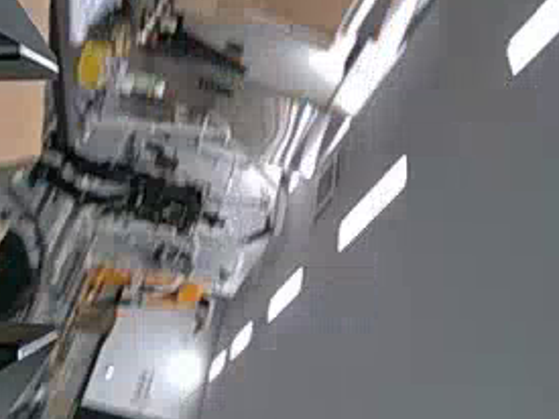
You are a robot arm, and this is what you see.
### From where the camera sits, does pixel (x=527, y=208) lie nearer than pixel (x=112, y=180)? Answer yes or no.
Yes

### Quick one: depth of pixel (x=448, y=226), in meters?
2.96 meters

### does pixel (x=188, y=11) sit closer to the lens than pixel (x=389, y=13) does
Answer yes or no.
Yes

### Which of pixel (x=328, y=308) or pixel (x=269, y=143) is the shorter distance from the camera?
Pixel (x=328, y=308)

